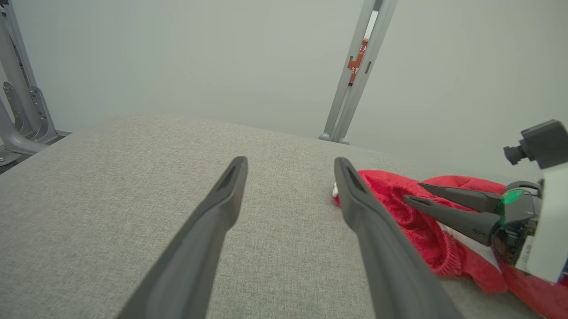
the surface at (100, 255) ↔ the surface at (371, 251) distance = 22.3 cm
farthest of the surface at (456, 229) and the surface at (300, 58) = The surface at (300, 58)
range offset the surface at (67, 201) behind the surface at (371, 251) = 14.8 cm
